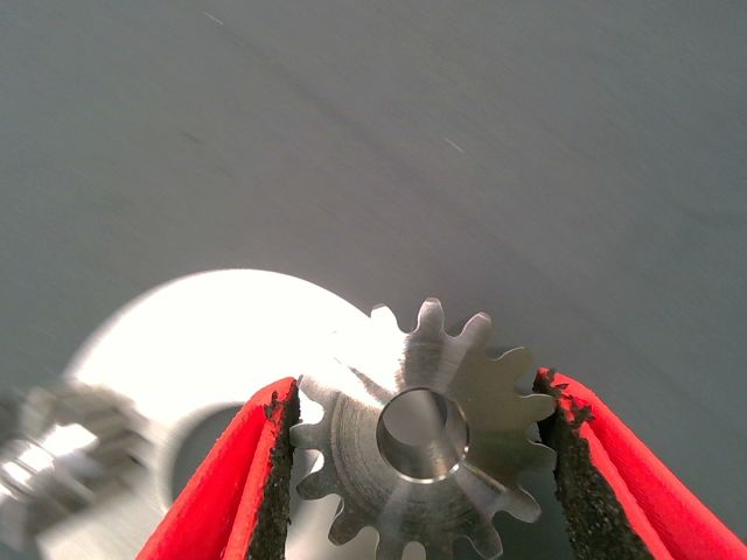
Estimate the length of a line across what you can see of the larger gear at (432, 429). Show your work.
Actual span ≈ 4.1 cm
Endpoints: (293, 429), (525, 429)
Apparent span = 525 − 293 = 232 px
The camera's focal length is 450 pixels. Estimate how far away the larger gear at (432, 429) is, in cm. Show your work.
Distance = focal length × actual span / apparent span = 450 × 4.1 / 232 = 8.0 cm
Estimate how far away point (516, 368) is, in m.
0.080
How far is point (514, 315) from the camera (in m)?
0.164
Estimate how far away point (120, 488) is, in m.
0.144
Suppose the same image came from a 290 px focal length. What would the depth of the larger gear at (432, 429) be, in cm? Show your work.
Distance = focal length × actual span / apparent span = 290 × 4.1 / 232 = 5.1 cm
